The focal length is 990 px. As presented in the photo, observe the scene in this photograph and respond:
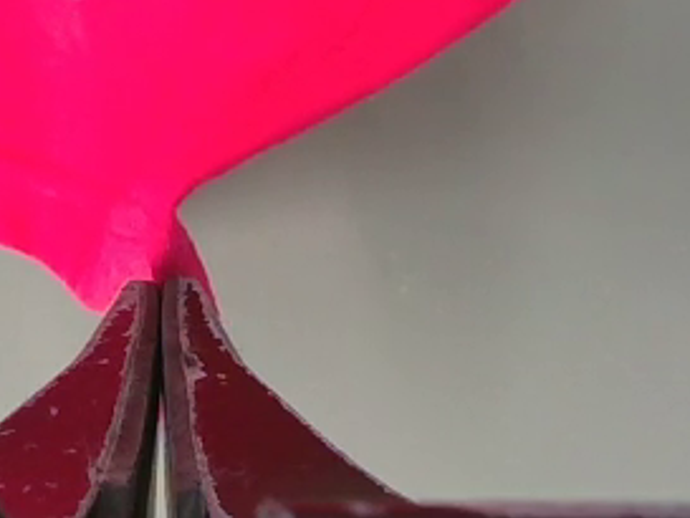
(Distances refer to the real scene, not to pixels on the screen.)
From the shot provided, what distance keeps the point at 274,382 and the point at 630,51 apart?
10.5 cm

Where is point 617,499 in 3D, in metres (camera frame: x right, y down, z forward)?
(0.053, 0.047, 0.211)

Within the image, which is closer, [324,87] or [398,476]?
[324,87]

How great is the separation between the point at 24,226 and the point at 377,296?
0.272ft

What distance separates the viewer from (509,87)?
0.187 m

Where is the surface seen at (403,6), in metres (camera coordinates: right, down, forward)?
(0.011, -0.047, 0.186)

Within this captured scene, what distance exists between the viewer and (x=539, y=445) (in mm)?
212

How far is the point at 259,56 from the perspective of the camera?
0.196 meters

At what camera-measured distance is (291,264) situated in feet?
0.709

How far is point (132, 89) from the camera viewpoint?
20.6cm

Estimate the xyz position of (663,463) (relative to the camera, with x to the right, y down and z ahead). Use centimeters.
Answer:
(6.0, 3.9, 20.5)

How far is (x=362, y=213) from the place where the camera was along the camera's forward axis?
0.676ft

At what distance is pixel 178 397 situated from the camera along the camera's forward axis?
3.96 inches

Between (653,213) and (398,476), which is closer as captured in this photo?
(653,213)

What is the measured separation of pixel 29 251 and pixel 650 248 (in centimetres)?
13.4

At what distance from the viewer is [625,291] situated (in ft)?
0.639

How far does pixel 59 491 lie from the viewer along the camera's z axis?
7.5 centimetres

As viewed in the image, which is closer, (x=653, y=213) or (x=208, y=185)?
(x=653, y=213)

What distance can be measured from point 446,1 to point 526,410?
84 mm

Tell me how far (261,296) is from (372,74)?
0.189ft

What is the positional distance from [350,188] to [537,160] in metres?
0.037
